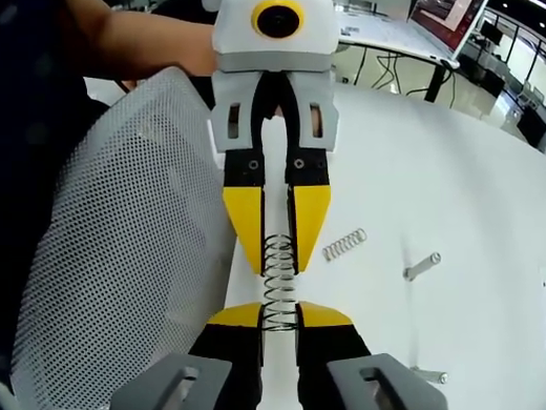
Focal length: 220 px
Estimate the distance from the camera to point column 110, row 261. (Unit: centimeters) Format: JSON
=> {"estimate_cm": 14.7}
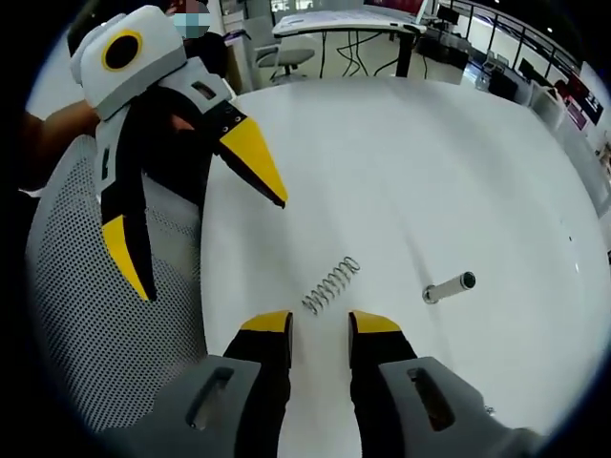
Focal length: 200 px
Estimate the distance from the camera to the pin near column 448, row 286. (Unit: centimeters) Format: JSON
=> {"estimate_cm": 11.1}
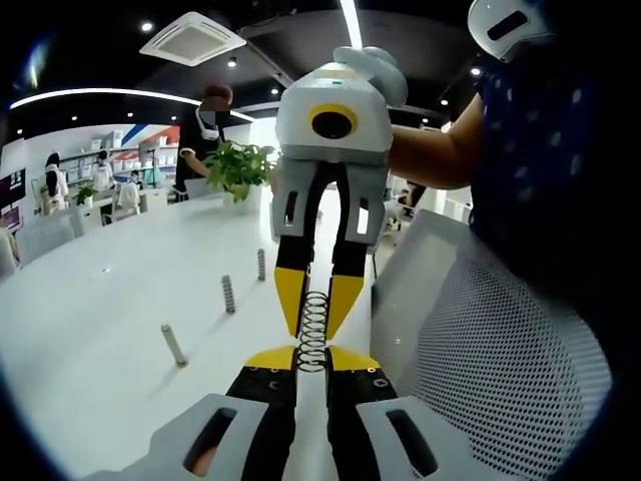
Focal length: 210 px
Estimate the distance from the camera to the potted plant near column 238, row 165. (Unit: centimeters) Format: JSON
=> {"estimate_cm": 75.3}
